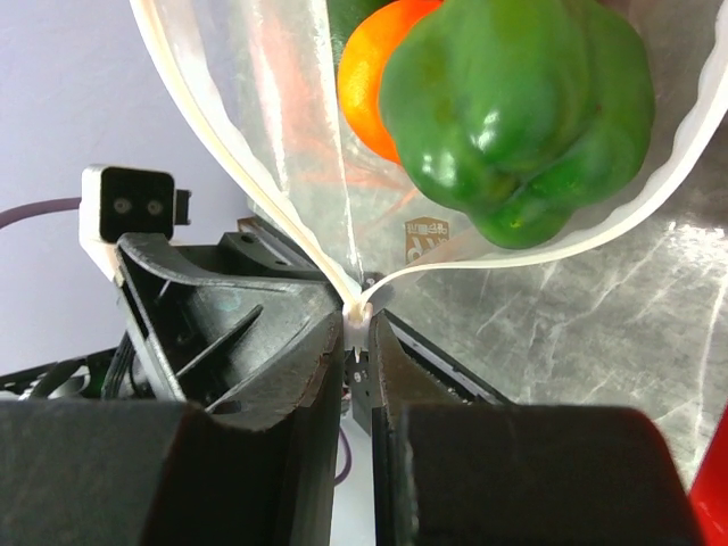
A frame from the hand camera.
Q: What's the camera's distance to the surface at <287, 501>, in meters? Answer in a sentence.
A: The surface at <287, 501> lies at roughly 0.064 meters from the camera.
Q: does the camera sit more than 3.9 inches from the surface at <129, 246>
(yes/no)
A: Yes
